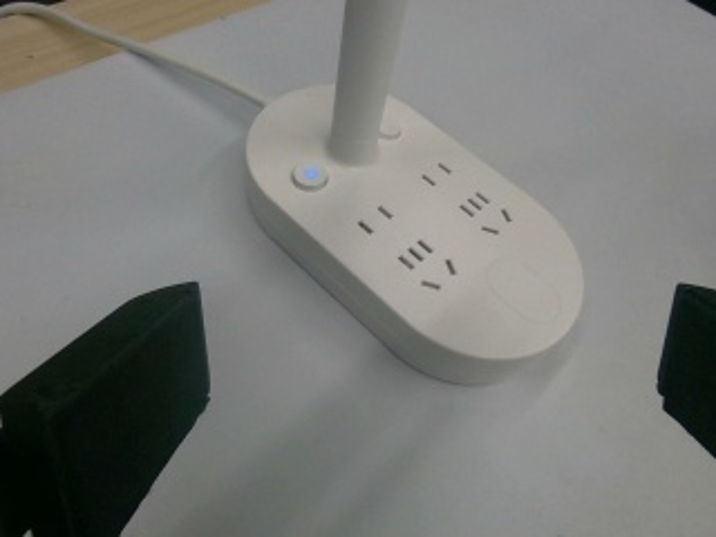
**Check whether the distance from the camera to the point at x=515, y=470 is below 100 millimetres.**
nope

**Is the camera closer to the point at x=647, y=39 than to the point at x=401, y=332?**
nope

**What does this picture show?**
A white, rounded power outlet base with a post rising from it sits on a pale surface between two dark gripper fingers.

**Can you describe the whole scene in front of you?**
A white oval-ended base with several socket openings, a glowing blue button and an upright white post rests on a pale tabletop. A white cord runs from the back of the base toward the upper left, where a strip of light wood-look surface is visible. My dark gripper fingers show at the left and right edges, and nothing is held between them.

**camera to the point at x=117, y=455 longer than camera to the lit button at x=309, y=175?**
nope

**Taking depth into account, what's the distance between the point at x=117, y=455 and the lit button at x=309, y=175 in millimetres?**
168 millimetres

